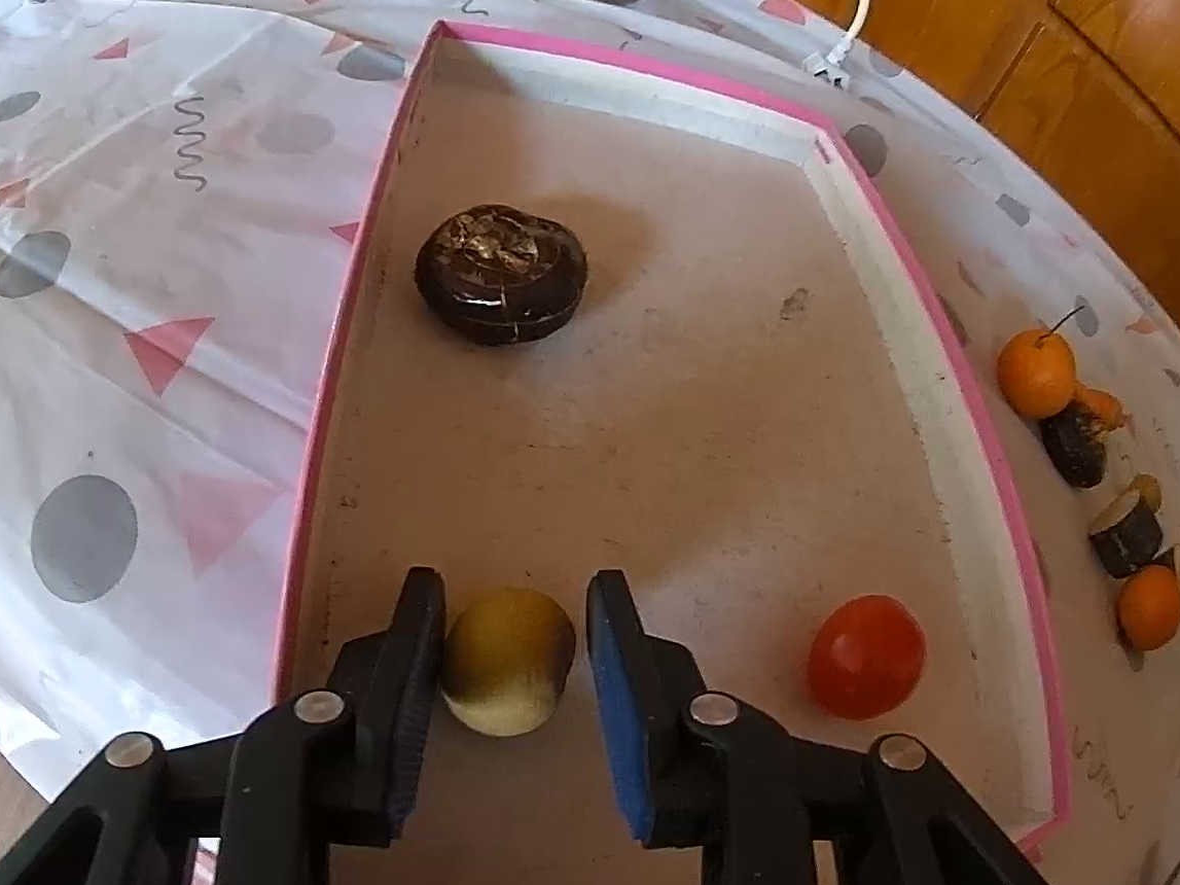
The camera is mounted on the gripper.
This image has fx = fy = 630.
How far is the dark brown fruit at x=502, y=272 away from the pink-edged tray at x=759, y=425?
8.6 centimetres
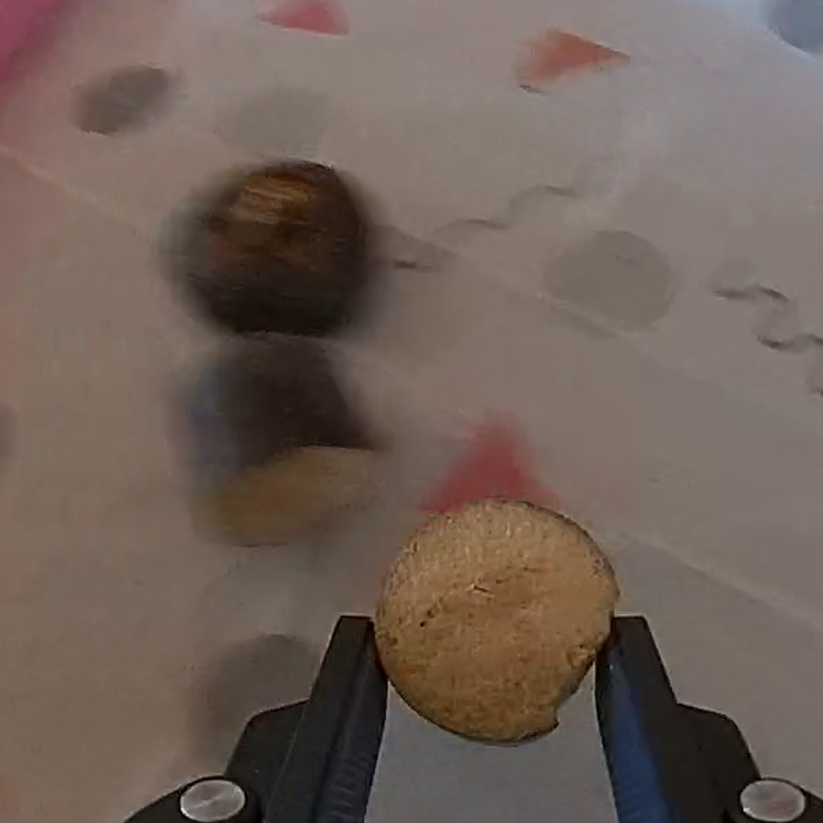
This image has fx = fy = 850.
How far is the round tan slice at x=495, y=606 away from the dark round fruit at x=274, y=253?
9.9 centimetres
